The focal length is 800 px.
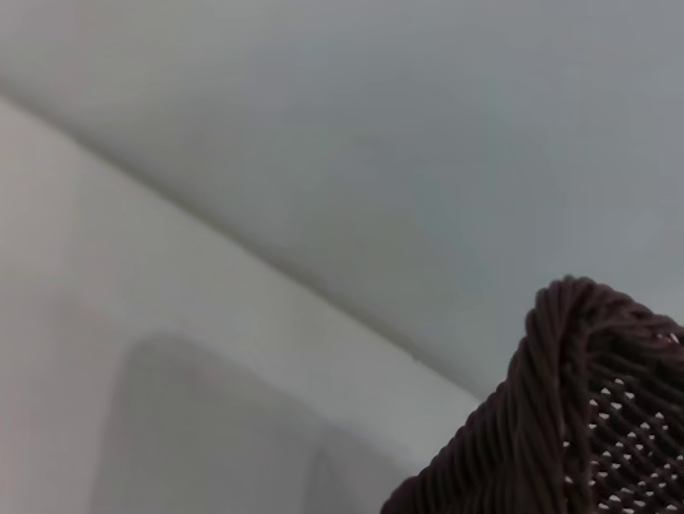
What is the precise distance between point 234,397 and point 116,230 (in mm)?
91

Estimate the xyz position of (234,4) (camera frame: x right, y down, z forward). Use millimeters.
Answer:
(-45, -104, 334)

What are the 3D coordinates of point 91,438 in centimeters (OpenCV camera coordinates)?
(-8.9, 6.5, 28.3)

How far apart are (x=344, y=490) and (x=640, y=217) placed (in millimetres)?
216

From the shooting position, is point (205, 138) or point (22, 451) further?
point (205, 138)

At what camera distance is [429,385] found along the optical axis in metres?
0.523

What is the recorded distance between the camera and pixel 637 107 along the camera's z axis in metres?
0.384

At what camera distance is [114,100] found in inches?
14.34

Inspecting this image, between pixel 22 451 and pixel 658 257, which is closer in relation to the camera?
pixel 22 451

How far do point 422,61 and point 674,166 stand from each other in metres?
0.149

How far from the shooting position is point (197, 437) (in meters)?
0.325

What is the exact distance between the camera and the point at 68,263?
32.0cm

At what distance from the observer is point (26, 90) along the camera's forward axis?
35.4 cm

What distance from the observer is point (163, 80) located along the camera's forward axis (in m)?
0.359

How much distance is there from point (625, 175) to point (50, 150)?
28.0 centimetres

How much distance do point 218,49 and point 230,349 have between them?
0.135 m

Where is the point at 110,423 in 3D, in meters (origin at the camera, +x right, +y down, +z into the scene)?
(-0.085, 0.062, 0.293)

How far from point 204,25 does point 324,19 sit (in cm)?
5.1

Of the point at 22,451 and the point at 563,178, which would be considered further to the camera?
the point at 563,178

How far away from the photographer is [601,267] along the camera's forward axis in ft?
1.544

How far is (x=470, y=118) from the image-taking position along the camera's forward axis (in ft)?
1.258
